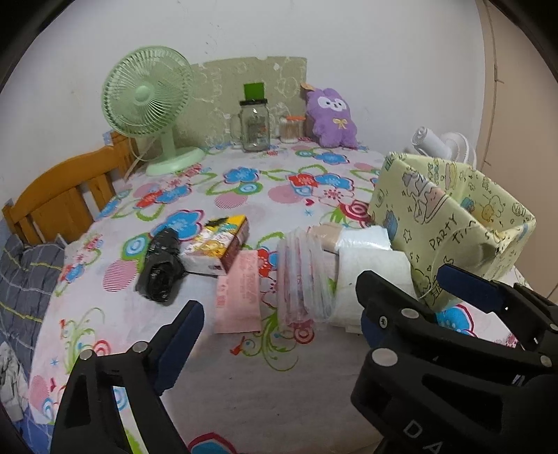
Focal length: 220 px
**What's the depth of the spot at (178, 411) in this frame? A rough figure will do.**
The spot at (178, 411) sits about 0.11m away.

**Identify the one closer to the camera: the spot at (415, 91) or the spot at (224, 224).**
The spot at (224, 224), by the look of it.

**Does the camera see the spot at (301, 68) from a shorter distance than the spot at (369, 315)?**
No.

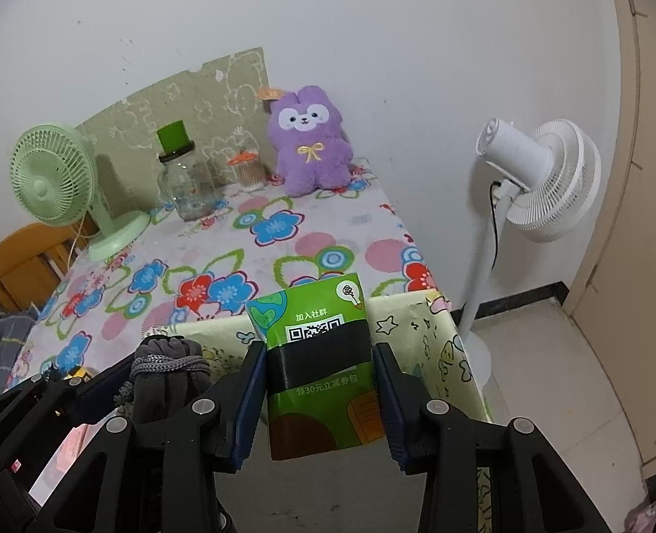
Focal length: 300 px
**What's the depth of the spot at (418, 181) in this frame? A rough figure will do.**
The spot at (418, 181) sits about 0.68m away.

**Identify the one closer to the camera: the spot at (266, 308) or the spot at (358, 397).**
The spot at (358, 397), by the look of it.

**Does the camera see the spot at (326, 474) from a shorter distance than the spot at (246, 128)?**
Yes.

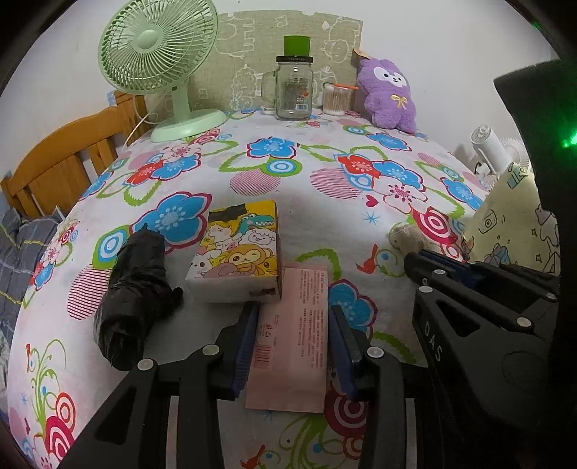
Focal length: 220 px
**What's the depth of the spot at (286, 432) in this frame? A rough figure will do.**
The spot at (286, 432) sits about 0.08m away.

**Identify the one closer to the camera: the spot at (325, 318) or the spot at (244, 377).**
The spot at (244, 377), by the look of it.

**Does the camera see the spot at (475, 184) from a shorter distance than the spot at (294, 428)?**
No.

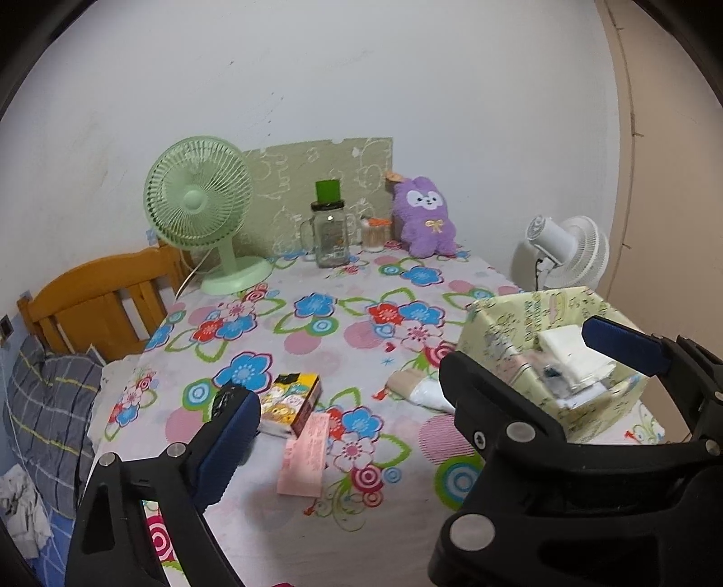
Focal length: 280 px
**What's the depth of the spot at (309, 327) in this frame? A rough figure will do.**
The spot at (309, 327) sits about 0.41m away.

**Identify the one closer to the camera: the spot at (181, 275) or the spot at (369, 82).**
The spot at (369, 82), by the look of it.

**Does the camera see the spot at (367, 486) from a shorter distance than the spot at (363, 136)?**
Yes.

